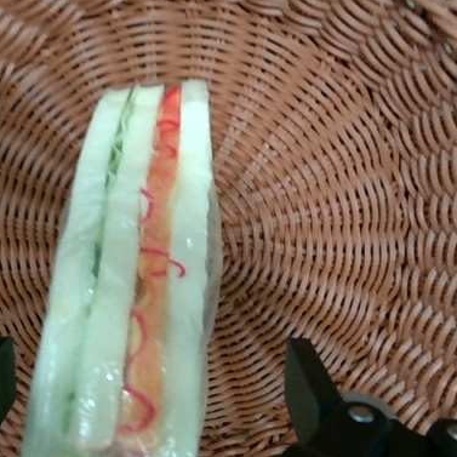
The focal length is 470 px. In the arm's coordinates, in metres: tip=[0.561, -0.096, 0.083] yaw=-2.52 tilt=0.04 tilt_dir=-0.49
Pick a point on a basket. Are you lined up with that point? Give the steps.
Basket: pixel (383, 170)
Spot straight below the gripper: (154, 345)
Gap right in the image ~ 0.105 m
Gap up in the image ~ 0.054 m
Image right, in the arm's axes = (cos(yaw), sin(yaw)) = (cos(-2.52), sin(-2.52)) = (-0.813, -0.582)
Image up, in the arm's axes = (-sin(yaw), cos(yaw)) = (0.582, -0.813)
Move = gap right * image right + gap up * image up = 0.105 * (-0.813, -0.582) + 0.054 * (0.582, -0.813) = (-0.054, -0.105) m
Target = tip + move = (0.561, -0.096) + (-0.054, -0.105) = (0.507, -0.201) m
Distance to move = sqrt((-0.054)**2 + (-0.105)**2) = 0.118 m
Lined up (within 0.02 m)? 0.118 >= 0.02, so no
